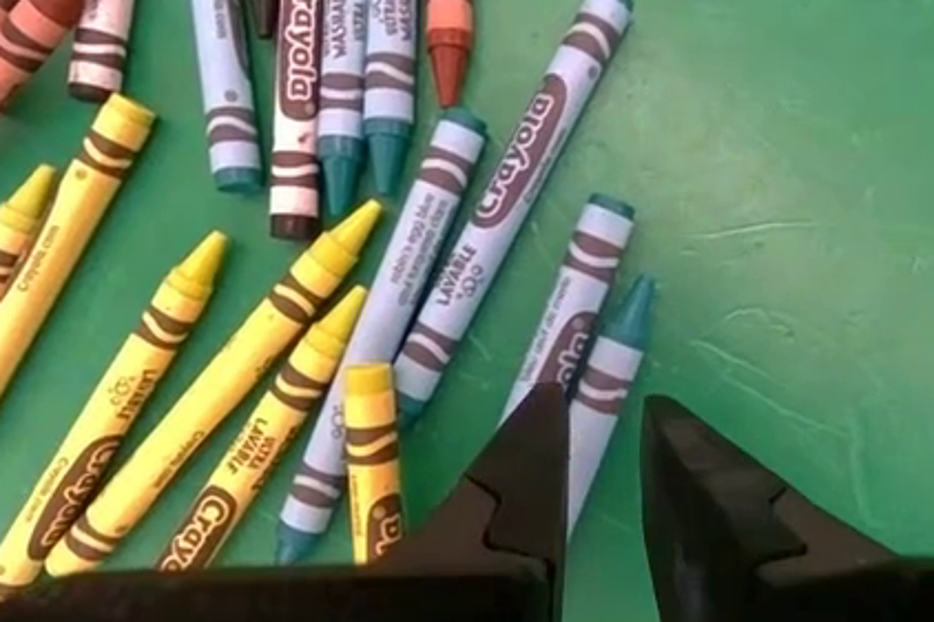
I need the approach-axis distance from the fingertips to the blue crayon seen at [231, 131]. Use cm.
3.7 cm more.
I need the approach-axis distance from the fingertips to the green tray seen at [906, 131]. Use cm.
2.4 cm more.
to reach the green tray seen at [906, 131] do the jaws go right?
Yep
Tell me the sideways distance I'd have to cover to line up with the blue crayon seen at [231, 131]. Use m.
Looks like 0.065 m to the left.
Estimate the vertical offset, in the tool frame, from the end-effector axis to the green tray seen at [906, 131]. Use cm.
It's 4.1 cm up.
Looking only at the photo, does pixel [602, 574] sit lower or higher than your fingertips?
Pixel [602, 574] is lower in the photo.
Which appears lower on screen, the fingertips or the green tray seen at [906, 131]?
The fingertips are lower in the photo.
